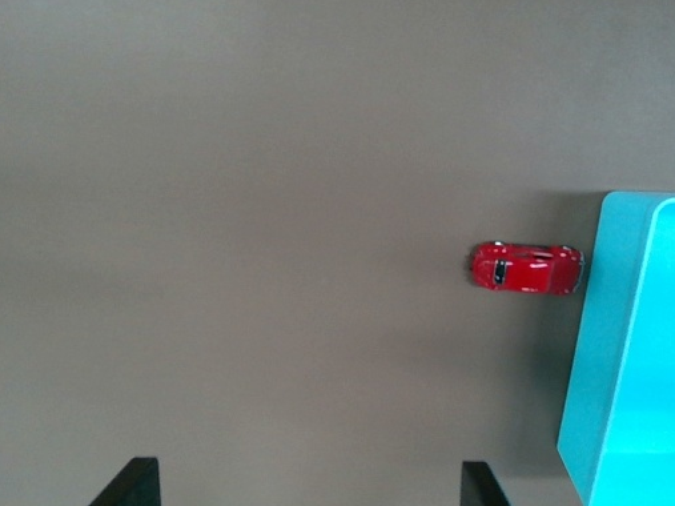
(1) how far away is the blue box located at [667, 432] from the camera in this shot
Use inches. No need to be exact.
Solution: Roughly 23 inches.
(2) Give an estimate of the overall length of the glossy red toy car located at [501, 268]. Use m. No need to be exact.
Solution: 0.11 metres end to end.
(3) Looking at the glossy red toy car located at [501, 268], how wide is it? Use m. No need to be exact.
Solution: Approximately 0.05 metres.
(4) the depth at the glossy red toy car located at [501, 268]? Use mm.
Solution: It's roughly 489 millimetres from the lens.
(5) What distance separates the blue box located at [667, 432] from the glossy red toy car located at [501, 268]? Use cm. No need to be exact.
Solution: Just about 30 centimetres.
